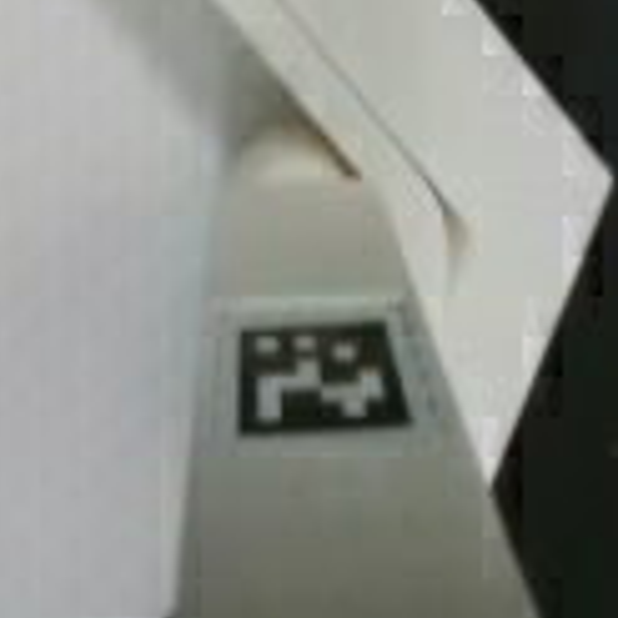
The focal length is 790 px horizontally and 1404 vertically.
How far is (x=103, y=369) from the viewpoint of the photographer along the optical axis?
0.182m

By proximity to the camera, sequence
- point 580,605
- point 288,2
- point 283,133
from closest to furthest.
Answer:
point 288,2
point 283,133
point 580,605

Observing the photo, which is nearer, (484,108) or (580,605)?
(484,108)

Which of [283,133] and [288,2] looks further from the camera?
[283,133]

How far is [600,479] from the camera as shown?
201 mm

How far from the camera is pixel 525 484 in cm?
19.9

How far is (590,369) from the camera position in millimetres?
197

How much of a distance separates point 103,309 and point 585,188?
105 millimetres

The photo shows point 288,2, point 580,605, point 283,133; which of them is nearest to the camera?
point 288,2

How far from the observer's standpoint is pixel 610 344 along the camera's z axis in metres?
0.196

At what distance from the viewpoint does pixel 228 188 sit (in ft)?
0.468

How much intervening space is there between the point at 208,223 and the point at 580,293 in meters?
0.090

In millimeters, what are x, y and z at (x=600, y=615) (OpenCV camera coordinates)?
(75, 44, 206)

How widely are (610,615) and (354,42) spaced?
0.114 m

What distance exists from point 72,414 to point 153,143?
41 millimetres

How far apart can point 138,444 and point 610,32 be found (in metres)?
0.122

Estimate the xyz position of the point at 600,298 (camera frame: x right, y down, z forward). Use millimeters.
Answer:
(71, -1, 195)

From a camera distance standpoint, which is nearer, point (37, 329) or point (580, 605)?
point (37, 329)

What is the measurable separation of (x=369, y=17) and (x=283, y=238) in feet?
0.141

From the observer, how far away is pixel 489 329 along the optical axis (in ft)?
0.537

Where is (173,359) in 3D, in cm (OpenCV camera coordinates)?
(-3.2, 0.7, 18.4)

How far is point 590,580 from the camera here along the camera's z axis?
0.672 ft

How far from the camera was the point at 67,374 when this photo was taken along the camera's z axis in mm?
182
